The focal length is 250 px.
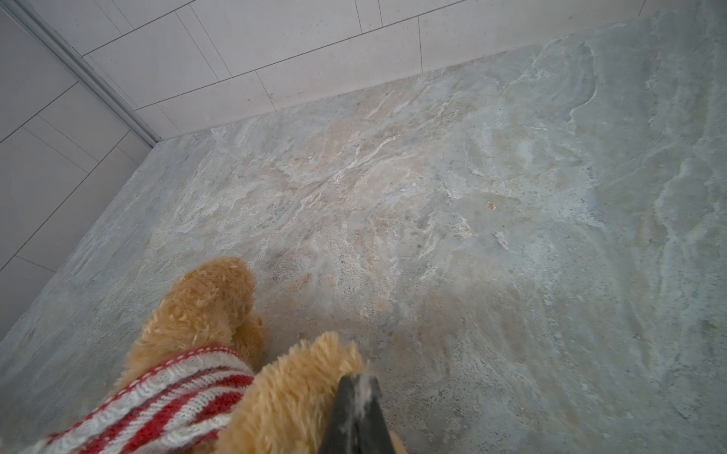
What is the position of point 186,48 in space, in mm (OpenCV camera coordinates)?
(-334, -376, 525)

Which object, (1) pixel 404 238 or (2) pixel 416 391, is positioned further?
(1) pixel 404 238

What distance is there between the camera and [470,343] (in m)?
0.22

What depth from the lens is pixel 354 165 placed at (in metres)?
0.39

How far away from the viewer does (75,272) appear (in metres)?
0.48

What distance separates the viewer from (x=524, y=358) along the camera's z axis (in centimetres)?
20.1

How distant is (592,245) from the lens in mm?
228

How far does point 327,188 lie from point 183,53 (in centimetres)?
45.8

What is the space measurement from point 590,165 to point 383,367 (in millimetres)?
289

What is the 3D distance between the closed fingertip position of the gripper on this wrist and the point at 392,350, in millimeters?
151

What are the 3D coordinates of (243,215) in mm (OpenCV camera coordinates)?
(-170, -42, 408)

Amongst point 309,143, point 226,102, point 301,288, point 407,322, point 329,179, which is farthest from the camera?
point 226,102

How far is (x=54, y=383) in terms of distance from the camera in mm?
347

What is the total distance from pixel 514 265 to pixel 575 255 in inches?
1.96

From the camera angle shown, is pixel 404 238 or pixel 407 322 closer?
pixel 407 322

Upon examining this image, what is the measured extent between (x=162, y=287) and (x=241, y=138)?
0.32 metres

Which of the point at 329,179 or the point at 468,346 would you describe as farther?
the point at 329,179

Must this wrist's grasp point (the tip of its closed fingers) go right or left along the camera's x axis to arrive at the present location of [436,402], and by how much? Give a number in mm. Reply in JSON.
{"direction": "right", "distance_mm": 70}

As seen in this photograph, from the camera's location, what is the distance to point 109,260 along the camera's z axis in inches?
18.24

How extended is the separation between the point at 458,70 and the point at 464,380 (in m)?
0.45

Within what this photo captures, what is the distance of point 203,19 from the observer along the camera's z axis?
48.1 centimetres

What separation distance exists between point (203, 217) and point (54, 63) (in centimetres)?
52.4

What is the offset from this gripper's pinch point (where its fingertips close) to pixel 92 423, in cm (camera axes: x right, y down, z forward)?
(-11.7, 2.6, 2.3)

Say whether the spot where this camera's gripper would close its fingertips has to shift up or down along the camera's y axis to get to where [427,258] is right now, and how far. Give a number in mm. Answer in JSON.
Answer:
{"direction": "up", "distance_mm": 35}

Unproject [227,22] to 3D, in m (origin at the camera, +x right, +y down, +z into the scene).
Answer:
(-0.228, -0.388, 0.478)

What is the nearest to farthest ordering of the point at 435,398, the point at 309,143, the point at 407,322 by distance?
the point at 435,398, the point at 407,322, the point at 309,143

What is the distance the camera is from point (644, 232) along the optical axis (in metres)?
0.22
